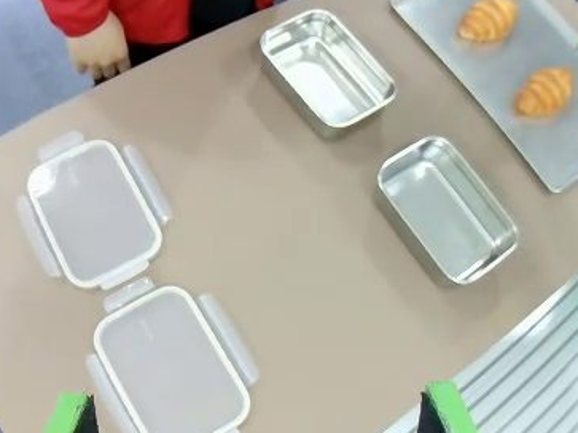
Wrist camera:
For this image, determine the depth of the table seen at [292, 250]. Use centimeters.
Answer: 72.5 cm
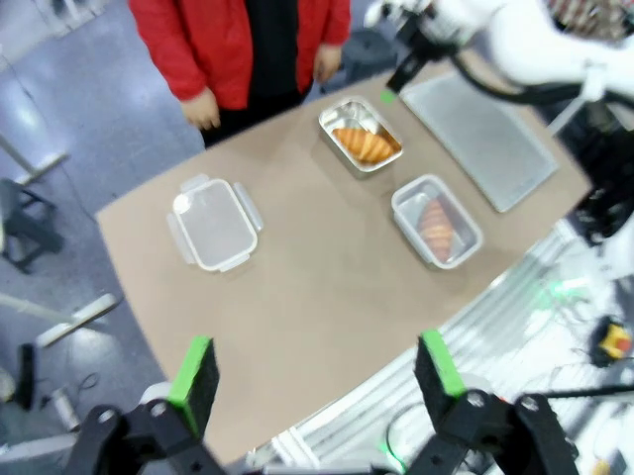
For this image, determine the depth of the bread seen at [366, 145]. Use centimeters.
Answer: 76.8 cm
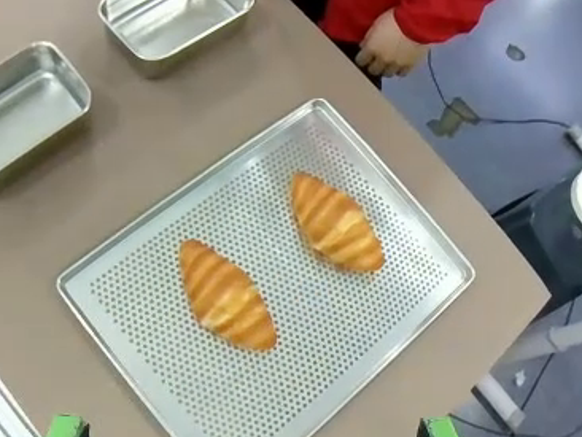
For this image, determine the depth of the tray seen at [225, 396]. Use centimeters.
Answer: 59.5 cm
